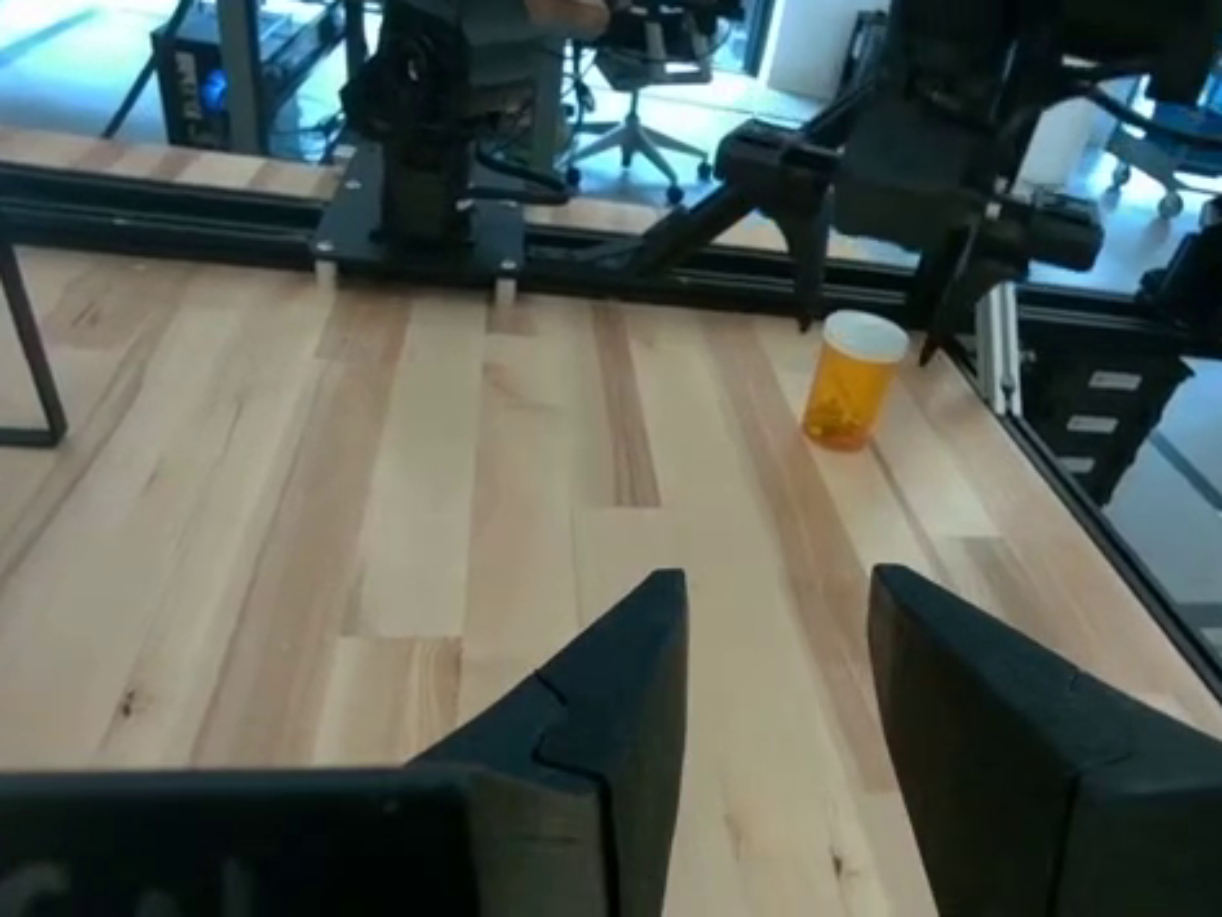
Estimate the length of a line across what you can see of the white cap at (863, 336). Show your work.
Physical span ≈ 4.5 cm
Edge pixels: (824, 323), (905, 350)
Span in the image = sqrt((905 - 824)^2 + (350 - 323)^2) = 85 px
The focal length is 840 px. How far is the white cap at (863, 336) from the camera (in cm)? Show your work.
Distance = focal length * physical span / span in the image = 840 * 4.5 / 85 = 44.5 cm
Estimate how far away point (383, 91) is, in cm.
46.8
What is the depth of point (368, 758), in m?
0.265
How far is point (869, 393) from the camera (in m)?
0.448
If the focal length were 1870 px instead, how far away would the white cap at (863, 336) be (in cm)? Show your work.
Distance = focal length * physical span / span in the image = 1870 * 4.5 / 85 = 99.0 cm
